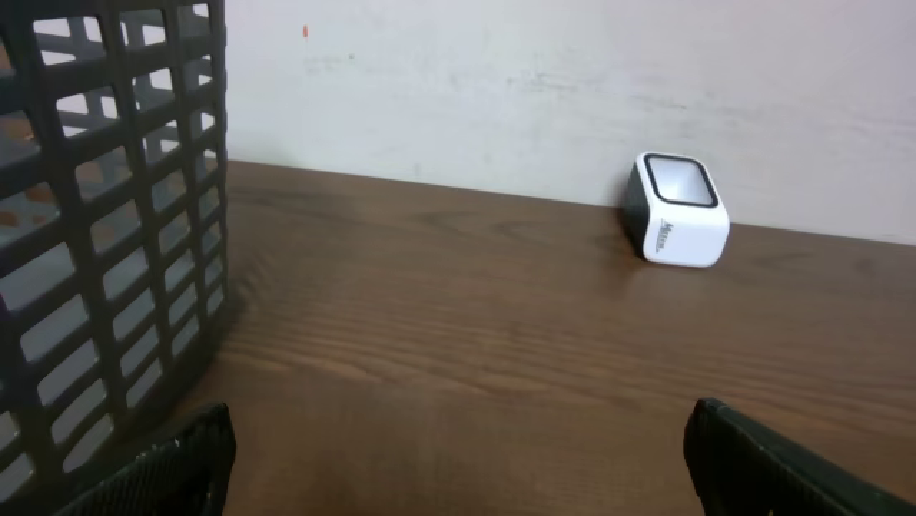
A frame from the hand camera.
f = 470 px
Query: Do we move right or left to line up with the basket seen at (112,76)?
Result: Going by the photo, left.
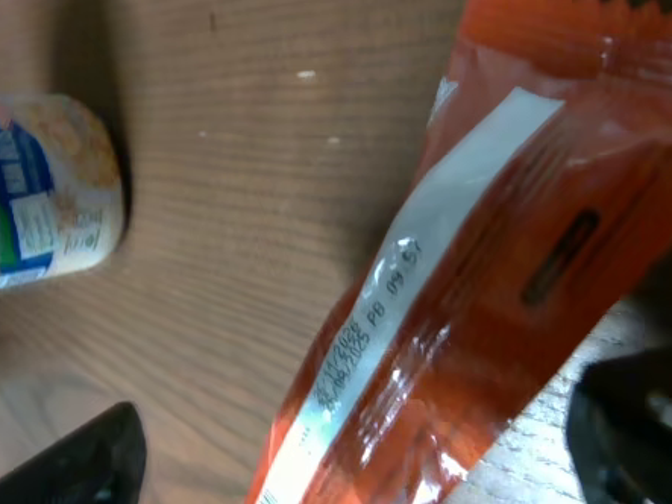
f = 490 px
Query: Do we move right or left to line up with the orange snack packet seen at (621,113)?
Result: Going by the photo, right.
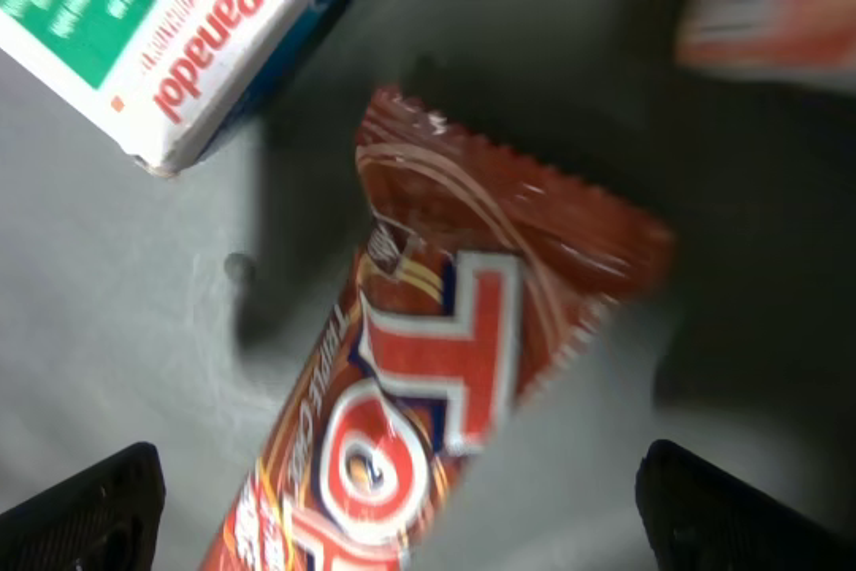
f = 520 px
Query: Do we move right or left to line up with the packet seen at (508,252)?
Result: Going by the photo, right.
